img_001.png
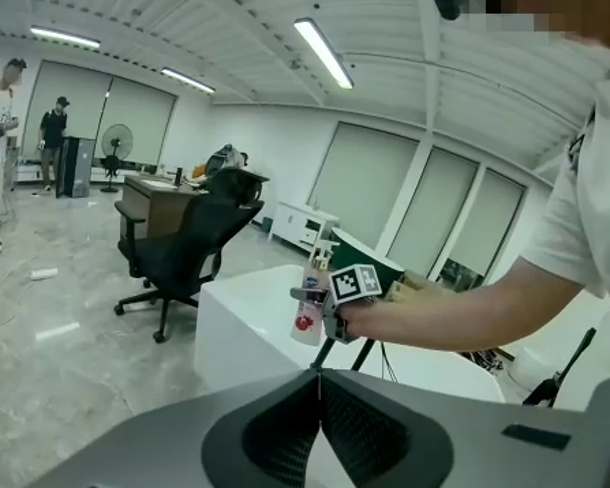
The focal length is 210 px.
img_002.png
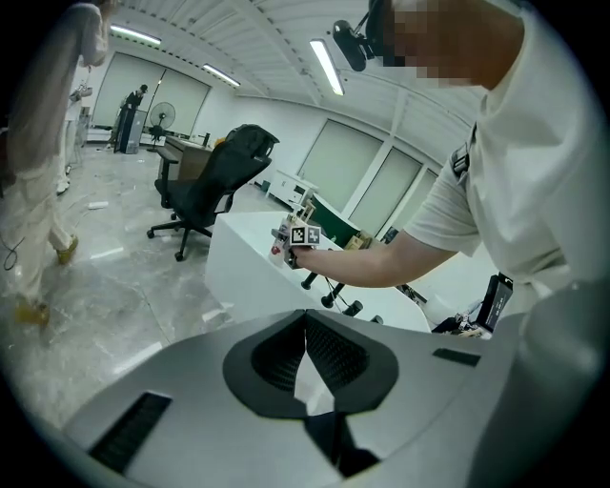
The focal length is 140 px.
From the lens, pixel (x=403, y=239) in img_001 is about 3.24 m away.
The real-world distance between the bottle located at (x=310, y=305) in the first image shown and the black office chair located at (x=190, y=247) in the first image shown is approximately 0.76 m.
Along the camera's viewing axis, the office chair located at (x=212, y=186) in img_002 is 0.75 m out.
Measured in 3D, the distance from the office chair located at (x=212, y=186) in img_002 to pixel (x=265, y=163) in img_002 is 0.39 m.
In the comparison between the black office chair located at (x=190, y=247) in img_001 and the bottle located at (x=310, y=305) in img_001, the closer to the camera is the bottle.
